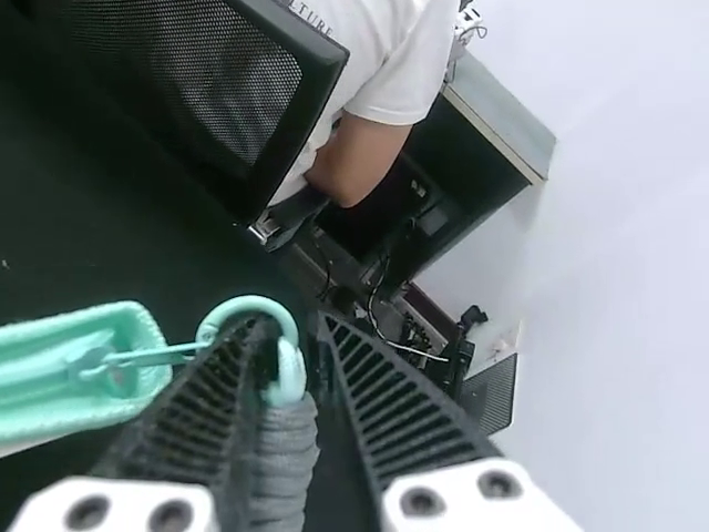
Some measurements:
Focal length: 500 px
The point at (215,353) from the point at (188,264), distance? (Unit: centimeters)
33.6
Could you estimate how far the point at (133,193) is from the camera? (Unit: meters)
0.447
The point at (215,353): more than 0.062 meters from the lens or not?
Yes.
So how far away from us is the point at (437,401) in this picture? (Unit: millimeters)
95
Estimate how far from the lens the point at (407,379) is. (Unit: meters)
0.102
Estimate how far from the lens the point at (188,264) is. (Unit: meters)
0.430
